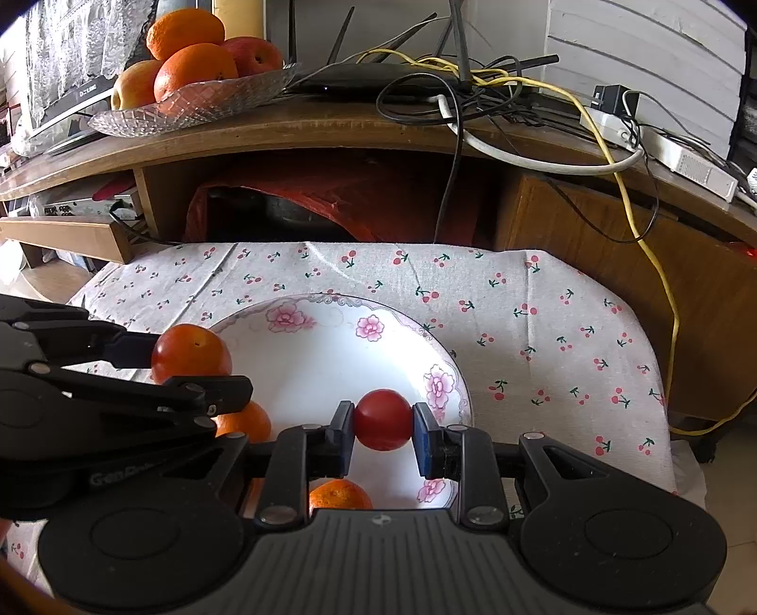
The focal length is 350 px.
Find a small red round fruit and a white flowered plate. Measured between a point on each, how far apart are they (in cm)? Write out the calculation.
Small red round fruit: at (382, 419), depth ≈ 13.5 cm
White flowered plate: at (308, 353), depth ≈ 23.3 cm
Offset in the image plane ≈ 5.2 cm
Depth offset = 23.3 - 13.5 = 9.8 cm
Total distance = √(offset in the image plane² + depth offset²) = √(5.2² + 9.8²) = 11.1 cm
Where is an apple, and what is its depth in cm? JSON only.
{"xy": [253, 54], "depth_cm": 26.4}
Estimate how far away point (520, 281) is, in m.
0.265
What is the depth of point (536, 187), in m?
0.249
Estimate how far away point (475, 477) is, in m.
0.071
